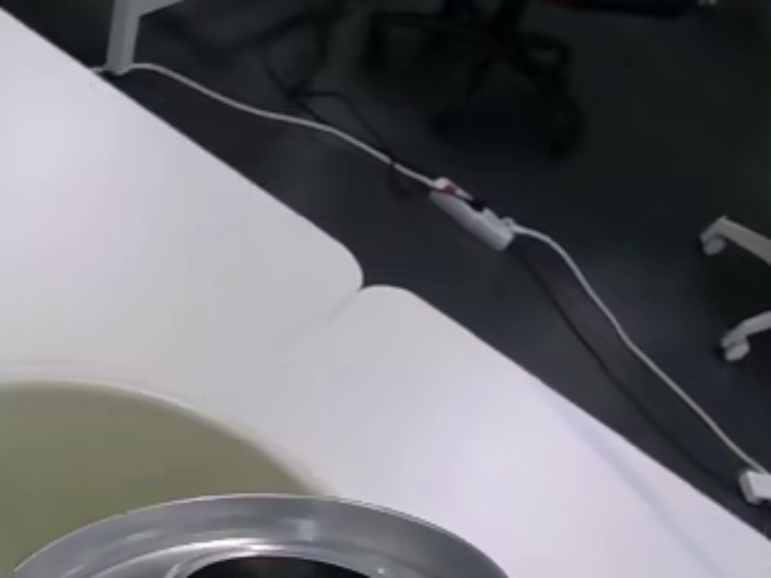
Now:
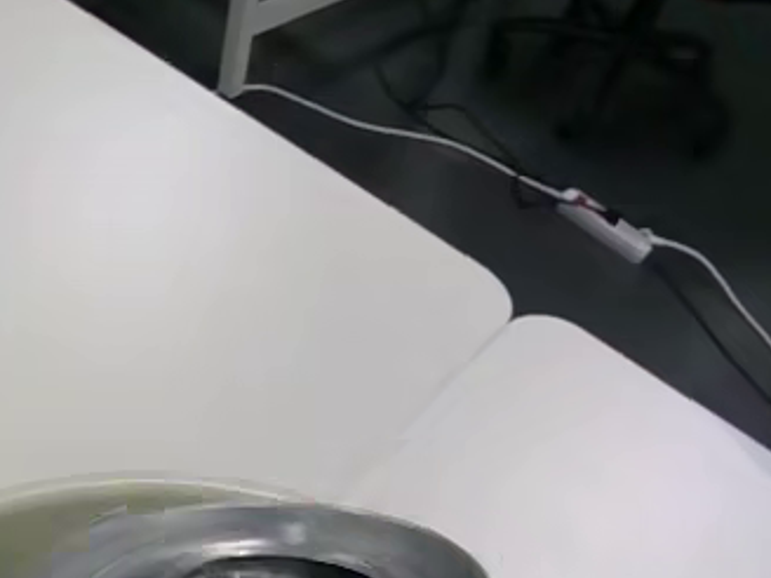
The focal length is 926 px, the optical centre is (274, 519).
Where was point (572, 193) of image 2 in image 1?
[442, 182]
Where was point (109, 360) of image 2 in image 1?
[6, 316]
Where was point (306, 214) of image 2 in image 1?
[183, 192]
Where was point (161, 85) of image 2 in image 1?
[51, 69]
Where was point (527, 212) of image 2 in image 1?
[401, 199]
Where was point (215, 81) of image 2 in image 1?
[103, 58]
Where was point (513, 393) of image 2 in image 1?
[360, 352]
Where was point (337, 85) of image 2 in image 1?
[222, 69]
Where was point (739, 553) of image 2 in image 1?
[542, 486]
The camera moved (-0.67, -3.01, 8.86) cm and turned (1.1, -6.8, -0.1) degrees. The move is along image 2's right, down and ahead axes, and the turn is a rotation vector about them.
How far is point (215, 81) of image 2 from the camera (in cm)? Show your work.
Match in image 1: (103, 58)
Lens distortion: small
Corrected for the turn = (103, 58) rotated by (-1.1, 6.8, 0.1) degrees = (217, 86)
Disparity in y = 86 - 81 = 5 px, too small to triangulate
Depth: about 210.9 cm
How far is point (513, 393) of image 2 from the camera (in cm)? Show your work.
Match in image 1: (360, 352)
Lens distortion: small
Corrected for the turn = (360, 352) rotated by (-1.1, 6.8, 0.1) degrees = (472, 368)
Disparity in x = 472 - 513 = -41 px
Pixels from centre = 472 - 274 = 198 px
Depth = (focal length * move right - pixels from centre * move ahead) / disparity = (926 * (-0.67) - 198 * 8.86) / (-41) = (-620.42 - 1754.28) / (-41) = -2374.7 / (-41) = 57.9 cm
